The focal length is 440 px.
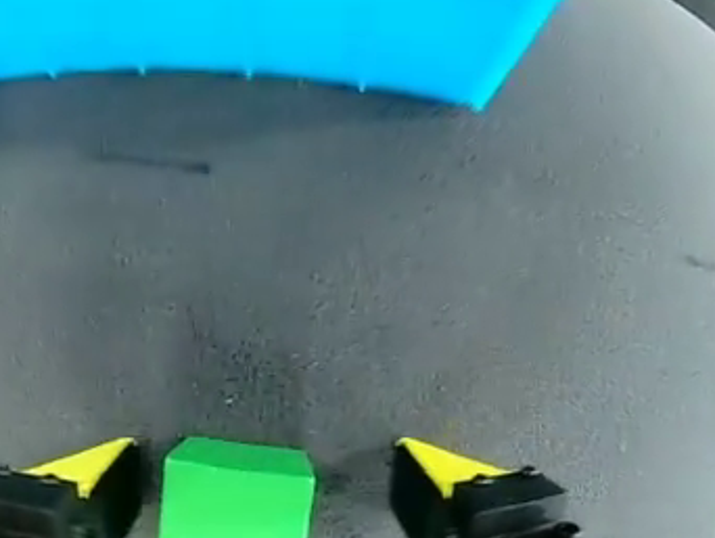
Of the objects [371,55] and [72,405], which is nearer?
[72,405]

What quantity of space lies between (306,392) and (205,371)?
24 millimetres

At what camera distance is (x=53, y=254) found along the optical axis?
0.098 m

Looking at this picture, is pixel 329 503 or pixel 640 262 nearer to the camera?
pixel 329 503

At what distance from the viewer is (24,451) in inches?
3.32

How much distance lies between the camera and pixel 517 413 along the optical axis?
0.356 feet

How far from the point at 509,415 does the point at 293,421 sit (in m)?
0.056

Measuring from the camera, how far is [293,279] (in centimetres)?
10.7

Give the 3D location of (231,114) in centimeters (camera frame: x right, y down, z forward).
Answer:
(-3.4, -4.3, 11.4)

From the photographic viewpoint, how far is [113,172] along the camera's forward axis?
0.106 m

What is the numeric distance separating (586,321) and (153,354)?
0.119m

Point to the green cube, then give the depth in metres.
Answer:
(237,524), 0.068 metres

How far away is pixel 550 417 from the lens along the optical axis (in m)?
0.110

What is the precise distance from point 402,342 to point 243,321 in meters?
0.039

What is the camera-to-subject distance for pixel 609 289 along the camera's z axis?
12.2cm

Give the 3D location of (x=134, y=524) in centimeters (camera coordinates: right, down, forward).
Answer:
(-5.3, 6.4, 8.6)

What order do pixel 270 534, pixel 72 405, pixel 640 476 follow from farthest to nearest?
pixel 640 476 → pixel 72 405 → pixel 270 534

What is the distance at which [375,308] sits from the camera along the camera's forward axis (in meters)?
0.108
